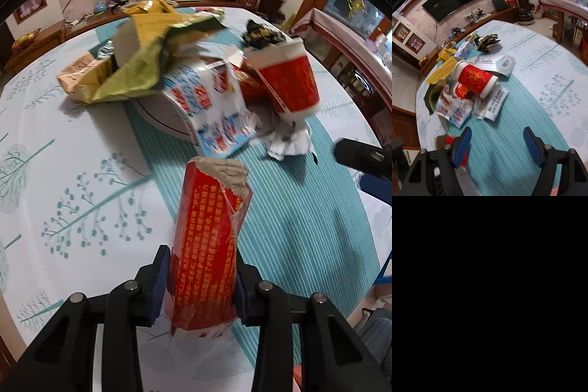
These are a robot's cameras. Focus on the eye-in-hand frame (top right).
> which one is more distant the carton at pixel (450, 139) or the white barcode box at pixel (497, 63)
The white barcode box
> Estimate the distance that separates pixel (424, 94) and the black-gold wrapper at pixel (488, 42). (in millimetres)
382 millimetres
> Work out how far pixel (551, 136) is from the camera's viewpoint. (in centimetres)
12.9 centimetres
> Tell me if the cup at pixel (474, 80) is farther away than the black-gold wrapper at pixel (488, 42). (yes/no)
No
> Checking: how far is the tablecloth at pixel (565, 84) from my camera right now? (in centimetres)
14.6 centimetres
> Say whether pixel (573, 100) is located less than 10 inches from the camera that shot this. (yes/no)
Yes
